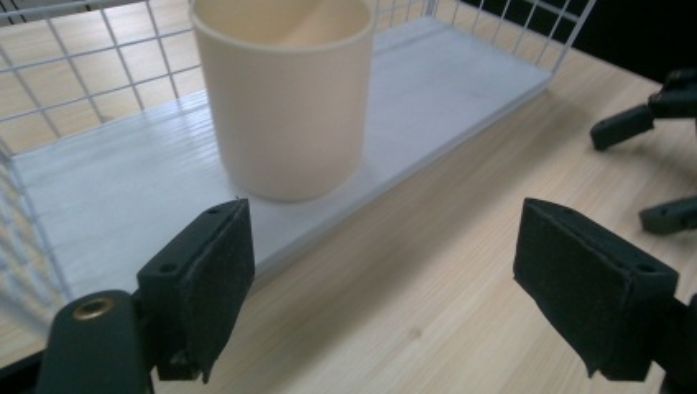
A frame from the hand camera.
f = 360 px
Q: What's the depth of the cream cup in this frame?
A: About 0.150 m.
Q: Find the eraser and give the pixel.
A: I don't see an eraser.
